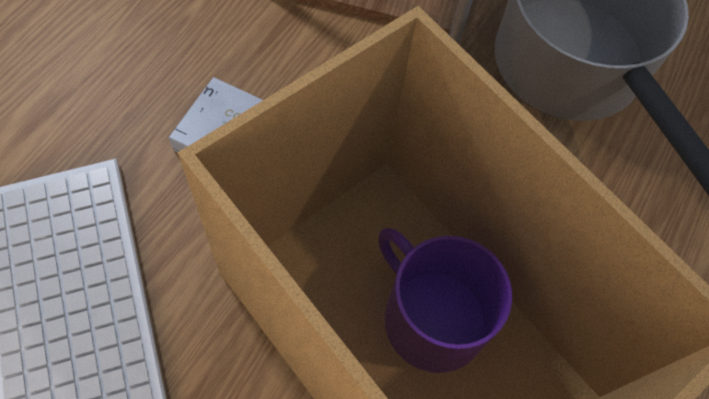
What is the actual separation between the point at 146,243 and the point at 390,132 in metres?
0.246

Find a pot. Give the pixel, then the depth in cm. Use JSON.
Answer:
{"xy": [609, 30], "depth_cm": 77.1}

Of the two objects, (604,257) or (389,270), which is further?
(389,270)

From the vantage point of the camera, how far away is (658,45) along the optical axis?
2.355 ft

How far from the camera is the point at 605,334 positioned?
0.528 meters

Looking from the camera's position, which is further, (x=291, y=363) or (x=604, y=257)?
(x=291, y=363)

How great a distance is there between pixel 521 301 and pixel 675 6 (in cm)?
34.1

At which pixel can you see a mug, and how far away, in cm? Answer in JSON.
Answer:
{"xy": [444, 300], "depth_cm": 62.1}

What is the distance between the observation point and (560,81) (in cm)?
67.2

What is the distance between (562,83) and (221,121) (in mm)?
333

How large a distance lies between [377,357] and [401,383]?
29 mm

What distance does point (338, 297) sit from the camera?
0.621m

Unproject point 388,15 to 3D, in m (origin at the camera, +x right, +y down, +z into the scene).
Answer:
(0.037, -0.201, 0.749)

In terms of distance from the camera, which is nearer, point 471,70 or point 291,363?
point 471,70

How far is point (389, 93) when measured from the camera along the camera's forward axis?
0.557 m

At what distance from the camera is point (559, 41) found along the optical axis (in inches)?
29.93

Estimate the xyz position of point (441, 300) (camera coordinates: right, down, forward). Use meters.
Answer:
(0.078, 0.091, 0.621)

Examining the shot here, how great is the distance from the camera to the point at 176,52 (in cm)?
72.9

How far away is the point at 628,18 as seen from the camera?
0.764 meters
